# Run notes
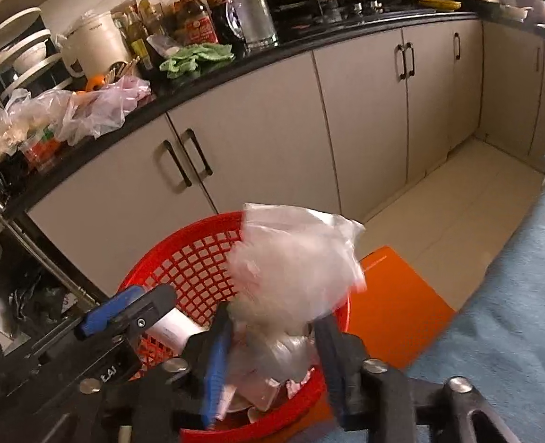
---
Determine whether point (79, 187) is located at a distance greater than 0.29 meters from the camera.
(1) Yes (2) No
(1)
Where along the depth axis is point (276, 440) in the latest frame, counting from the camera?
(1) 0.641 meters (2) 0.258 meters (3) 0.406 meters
(2)
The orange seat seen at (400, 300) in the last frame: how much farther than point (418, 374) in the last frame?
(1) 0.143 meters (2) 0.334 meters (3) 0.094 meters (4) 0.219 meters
(4)
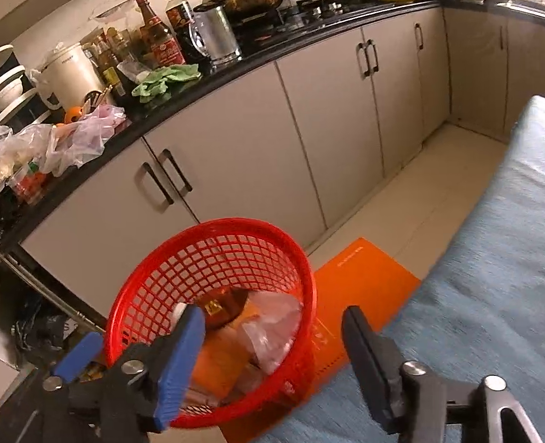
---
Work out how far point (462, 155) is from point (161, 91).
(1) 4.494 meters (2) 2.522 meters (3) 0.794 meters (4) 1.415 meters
(4)
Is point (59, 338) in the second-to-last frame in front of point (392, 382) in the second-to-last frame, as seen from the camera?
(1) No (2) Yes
(1)
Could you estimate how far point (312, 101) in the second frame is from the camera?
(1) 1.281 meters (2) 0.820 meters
(2)
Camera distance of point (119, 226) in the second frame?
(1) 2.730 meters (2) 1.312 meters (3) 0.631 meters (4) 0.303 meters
(3)
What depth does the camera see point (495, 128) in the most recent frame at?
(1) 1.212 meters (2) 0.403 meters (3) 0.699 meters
(1)
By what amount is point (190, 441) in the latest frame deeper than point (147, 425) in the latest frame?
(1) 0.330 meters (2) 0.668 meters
(2)
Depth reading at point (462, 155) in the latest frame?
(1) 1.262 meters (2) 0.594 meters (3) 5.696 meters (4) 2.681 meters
(1)
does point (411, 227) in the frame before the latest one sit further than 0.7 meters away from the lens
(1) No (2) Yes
(2)
